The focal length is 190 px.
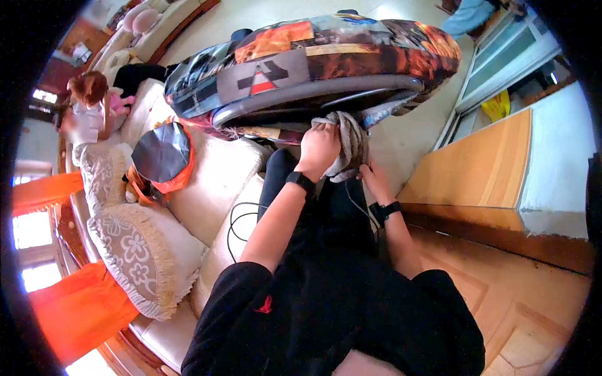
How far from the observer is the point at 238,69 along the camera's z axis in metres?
0.239

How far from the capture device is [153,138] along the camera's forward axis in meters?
0.660

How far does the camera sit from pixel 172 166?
71.2 centimetres

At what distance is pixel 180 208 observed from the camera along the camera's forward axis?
84.9cm

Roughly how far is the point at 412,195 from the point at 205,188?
3.203ft

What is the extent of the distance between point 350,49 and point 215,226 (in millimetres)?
846

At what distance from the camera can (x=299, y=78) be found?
24.9 cm

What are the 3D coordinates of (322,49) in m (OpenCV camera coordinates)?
(0.023, -0.227, 0.221)

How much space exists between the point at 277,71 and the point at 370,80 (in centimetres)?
14.9

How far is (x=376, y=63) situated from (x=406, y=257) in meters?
0.387

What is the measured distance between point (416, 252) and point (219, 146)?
0.837 meters

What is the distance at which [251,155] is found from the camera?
752mm

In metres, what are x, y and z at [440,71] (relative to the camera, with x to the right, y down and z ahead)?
(0.251, -0.247, 0.236)

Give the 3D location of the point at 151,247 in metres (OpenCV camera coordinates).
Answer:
(-0.632, 0.184, 0.574)

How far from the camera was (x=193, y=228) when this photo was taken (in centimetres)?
83.1

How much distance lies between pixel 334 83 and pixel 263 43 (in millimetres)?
134

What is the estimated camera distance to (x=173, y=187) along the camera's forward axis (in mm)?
739

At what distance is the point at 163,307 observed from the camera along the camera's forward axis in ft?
1.570
